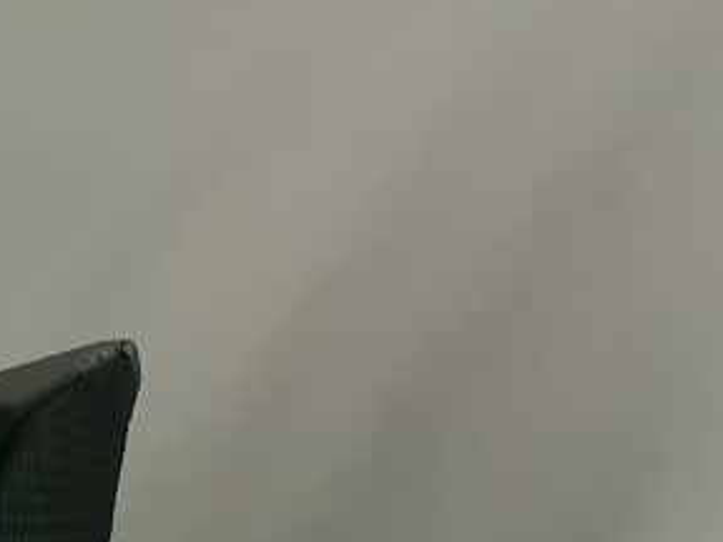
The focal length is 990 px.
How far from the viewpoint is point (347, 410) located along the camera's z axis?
223 millimetres

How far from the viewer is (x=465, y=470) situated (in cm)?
21.8

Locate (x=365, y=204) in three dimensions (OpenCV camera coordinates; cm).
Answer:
(0.1, -1.6, 23.8)

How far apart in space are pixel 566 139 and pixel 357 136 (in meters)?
0.05

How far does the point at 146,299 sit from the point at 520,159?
0.10 metres

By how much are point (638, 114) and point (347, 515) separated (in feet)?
0.40

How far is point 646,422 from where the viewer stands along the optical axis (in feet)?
0.72

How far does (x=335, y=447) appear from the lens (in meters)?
0.22

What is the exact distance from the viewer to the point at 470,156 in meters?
0.24

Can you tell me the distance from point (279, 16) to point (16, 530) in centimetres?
20.1

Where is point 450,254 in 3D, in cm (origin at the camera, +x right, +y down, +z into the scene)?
(2.1, -0.4, 23.5)

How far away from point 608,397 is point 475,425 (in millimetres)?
31

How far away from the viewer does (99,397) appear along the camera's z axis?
93 mm

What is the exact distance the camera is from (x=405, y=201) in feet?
0.78

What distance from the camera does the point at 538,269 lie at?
0.23 meters

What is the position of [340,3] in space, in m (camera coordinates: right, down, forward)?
(-0.005, -0.069, 0.254)

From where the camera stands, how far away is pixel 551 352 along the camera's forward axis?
0.744 feet
